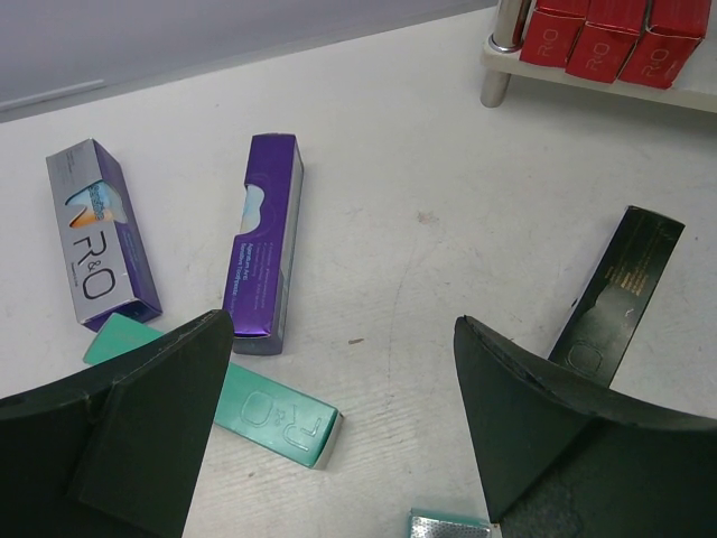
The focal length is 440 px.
- pixel column 527, row 189 → the teal carton @ column 270, row 409 length: 11.5 inches
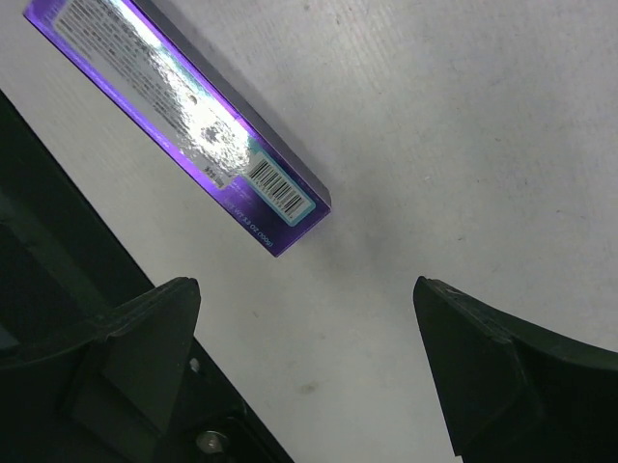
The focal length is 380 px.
- the shiny purple carton @ column 183, row 125 → pixel column 289, row 104 length: 2.7 inches
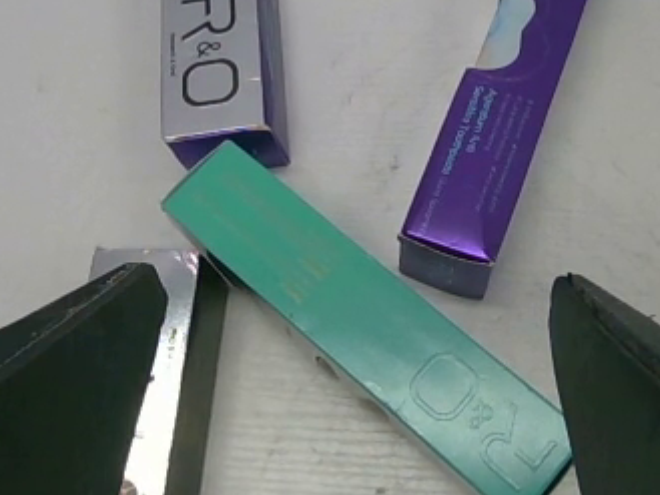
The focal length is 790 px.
- the teal carton @ column 364, row 321 → pixel column 45, row 379 length: 7.9 inches
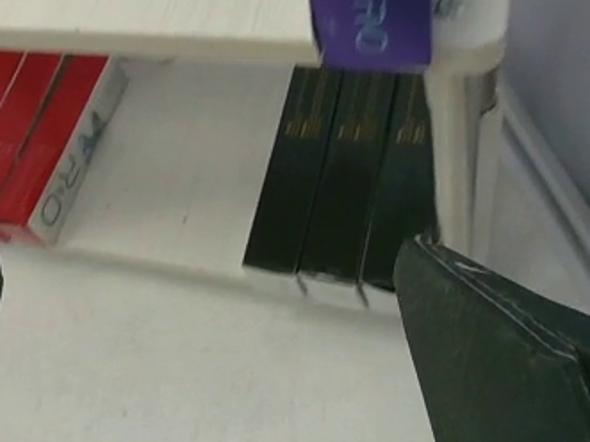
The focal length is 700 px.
- pixel column 407, row 9 → pixel column 104, row 81 length: 17.3 inches
